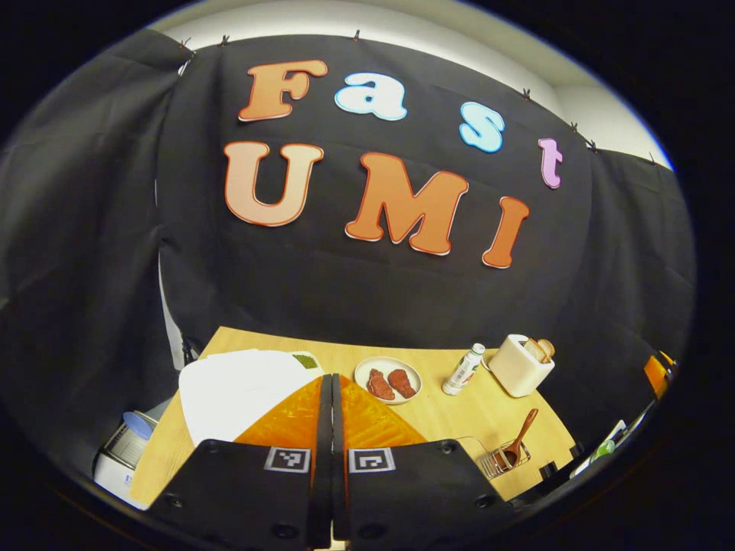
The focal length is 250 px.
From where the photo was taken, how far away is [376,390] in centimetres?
60.0

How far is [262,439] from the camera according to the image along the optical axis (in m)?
0.067

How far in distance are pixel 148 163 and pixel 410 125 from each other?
0.881m

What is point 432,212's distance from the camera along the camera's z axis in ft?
2.462

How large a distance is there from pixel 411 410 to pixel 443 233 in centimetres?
62.0

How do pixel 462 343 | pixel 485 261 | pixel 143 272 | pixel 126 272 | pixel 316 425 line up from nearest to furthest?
pixel 316 425
pixel 126 272
pixel 143 272
pixel 485 261
pixel 462 343

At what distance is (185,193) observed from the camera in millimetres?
617

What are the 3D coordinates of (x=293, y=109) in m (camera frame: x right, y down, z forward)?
(-0.203, -0.591, 0.568)

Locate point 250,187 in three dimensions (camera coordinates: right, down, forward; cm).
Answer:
(-35.5, -31.6, 65.7)

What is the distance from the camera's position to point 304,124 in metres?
0.596

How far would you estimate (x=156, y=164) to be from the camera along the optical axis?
520mm

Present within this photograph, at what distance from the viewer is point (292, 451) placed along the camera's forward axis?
5.9 cm

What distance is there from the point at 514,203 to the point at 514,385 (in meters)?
0.721

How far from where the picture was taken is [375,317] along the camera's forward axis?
88.1 centimetres

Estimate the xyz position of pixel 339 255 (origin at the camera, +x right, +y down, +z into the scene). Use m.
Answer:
(-0.088, -0.071, 0.775)

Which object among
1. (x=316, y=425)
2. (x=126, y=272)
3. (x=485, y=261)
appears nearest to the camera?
(x=316, y=425)

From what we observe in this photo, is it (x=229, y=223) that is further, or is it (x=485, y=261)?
(x=485, y=261)

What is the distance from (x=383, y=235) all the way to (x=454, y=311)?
0.444m

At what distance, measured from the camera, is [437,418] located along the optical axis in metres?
0.534

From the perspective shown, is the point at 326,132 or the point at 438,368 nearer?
the point at 326,132

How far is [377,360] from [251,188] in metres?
0.730

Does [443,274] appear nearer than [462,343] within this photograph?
Yes

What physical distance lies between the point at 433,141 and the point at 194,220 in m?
0.858
